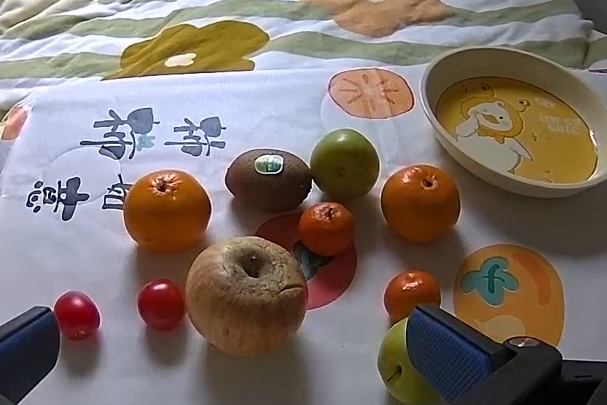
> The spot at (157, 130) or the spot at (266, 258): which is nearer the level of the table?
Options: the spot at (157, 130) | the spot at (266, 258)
the spot at (157, 130)
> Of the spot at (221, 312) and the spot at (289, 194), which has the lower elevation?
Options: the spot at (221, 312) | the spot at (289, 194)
the spot at (289, 194)
